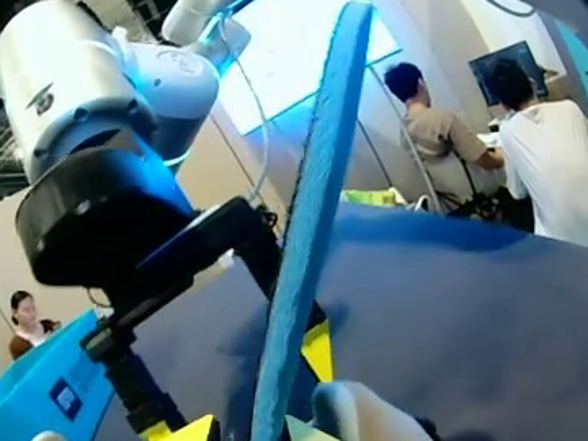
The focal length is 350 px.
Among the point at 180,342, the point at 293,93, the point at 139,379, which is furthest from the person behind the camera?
the point at 293,93

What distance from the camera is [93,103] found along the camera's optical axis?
170 mm

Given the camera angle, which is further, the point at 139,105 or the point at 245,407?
the point at 245,407

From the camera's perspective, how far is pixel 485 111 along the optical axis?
2.30m

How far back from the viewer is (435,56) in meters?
2.18

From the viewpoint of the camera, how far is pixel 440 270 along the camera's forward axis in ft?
1.26

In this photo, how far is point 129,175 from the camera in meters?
0.13

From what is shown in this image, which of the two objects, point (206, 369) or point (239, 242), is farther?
point (206, 369)

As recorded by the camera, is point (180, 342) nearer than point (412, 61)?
Yes

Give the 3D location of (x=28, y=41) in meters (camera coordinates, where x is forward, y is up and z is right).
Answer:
(0.177, 0.149, -0.187)

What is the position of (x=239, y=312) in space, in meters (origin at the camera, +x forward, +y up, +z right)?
(0.582, -0.160, -0.095)

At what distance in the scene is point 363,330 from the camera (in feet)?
1.15

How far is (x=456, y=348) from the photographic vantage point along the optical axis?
25.2 cm

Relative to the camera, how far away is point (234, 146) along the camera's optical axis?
225.3cm

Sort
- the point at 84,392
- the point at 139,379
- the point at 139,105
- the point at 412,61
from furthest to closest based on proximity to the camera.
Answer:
the point at 412,61 > the point at 84,392 > the point at 139,105 > the point at 139,379

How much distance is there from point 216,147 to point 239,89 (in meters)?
0.46

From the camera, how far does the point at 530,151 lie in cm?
104.3

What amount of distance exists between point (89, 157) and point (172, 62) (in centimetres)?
20.8

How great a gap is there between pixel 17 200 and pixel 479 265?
114.50 inches

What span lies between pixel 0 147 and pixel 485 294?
22.583 feet

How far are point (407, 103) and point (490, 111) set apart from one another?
3.528 feet

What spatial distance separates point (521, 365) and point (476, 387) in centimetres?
4.0

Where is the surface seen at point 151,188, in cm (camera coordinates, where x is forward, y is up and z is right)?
(13.4, 1.5, -5.8)
